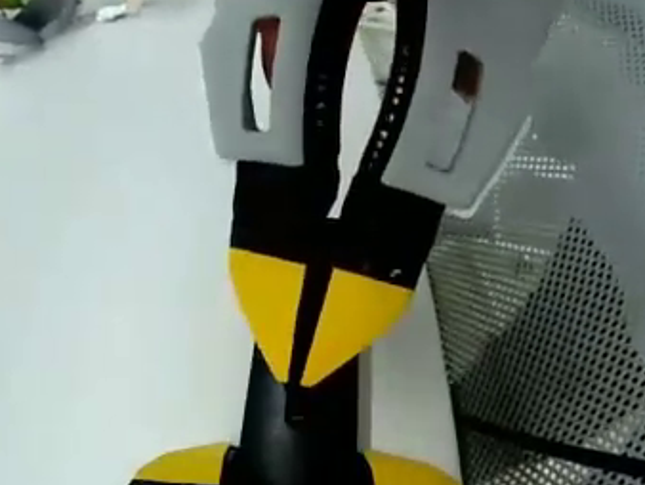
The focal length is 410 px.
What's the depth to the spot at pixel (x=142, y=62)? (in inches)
Depth: 13.6 inches.

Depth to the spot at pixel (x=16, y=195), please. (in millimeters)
The depth is 202 millimeters.

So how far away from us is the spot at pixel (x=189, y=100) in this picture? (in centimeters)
The spot at pixel (x=189, y=100) sits about 28.5 centimeters away.

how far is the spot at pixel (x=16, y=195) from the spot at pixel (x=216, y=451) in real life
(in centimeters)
Looks like 21.6 centimeters.

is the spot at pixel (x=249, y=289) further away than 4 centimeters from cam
yep

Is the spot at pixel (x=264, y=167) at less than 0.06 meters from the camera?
nope

